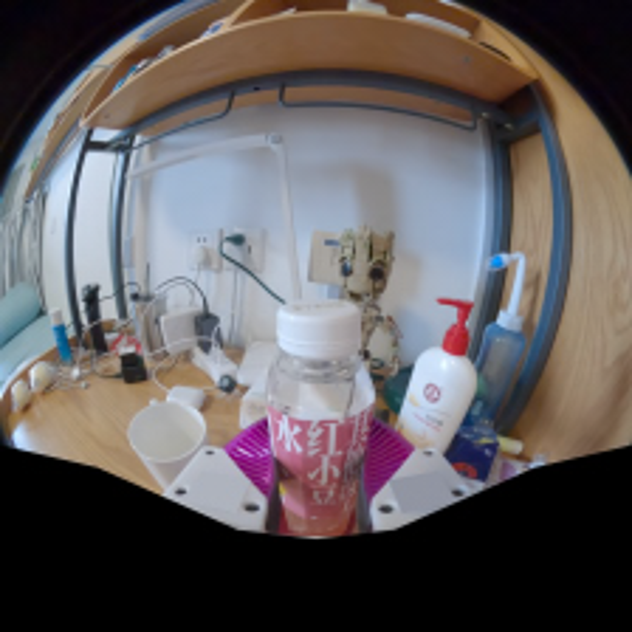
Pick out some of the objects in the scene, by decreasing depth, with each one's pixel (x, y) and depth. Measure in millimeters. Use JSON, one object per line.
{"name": "white wall socket", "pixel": [210, 241], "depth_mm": 444}
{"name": "white wall socket", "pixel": [252, 252], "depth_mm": 440}
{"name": "black power adapter", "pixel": [204, 323], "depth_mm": 383}
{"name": "black power adapter", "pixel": [134, 371], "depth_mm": 323}
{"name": "beige robot figure", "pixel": [365, 258], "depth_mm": 261}
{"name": "blue squeeze bottle", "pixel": [503, 342], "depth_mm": 236}
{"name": "white pump bottle", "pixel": [441, 390], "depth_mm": 209}
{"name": "white cup", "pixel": [165, 438], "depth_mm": 189}

